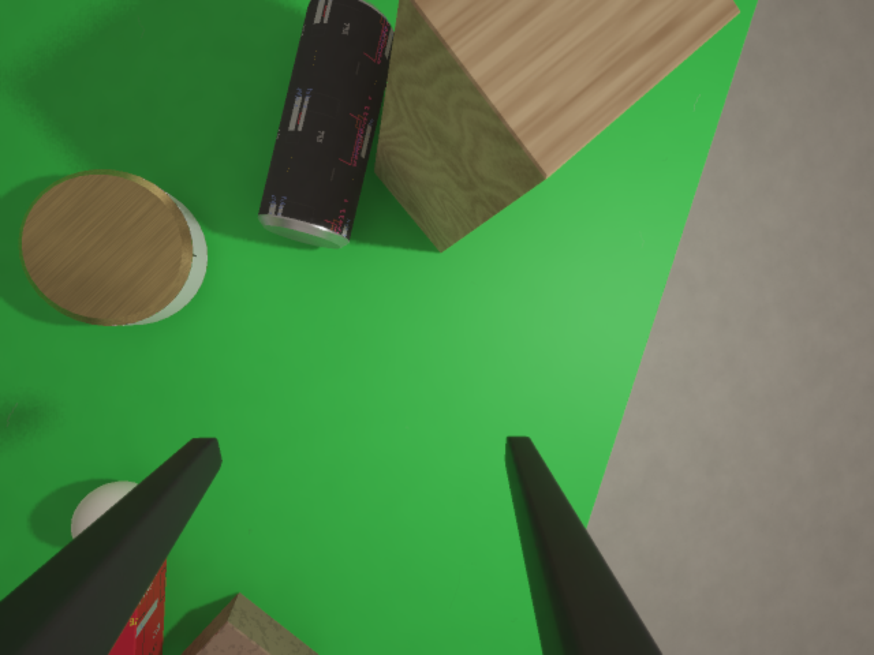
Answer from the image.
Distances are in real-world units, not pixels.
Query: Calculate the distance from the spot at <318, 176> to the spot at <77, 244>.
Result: 13.2 cm.
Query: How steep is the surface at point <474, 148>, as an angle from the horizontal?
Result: 90 deg.
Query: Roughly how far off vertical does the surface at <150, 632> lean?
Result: 0 deg.
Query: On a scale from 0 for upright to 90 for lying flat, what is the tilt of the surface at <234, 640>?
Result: 89 deg.
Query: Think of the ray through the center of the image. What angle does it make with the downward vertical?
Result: 11 deg.
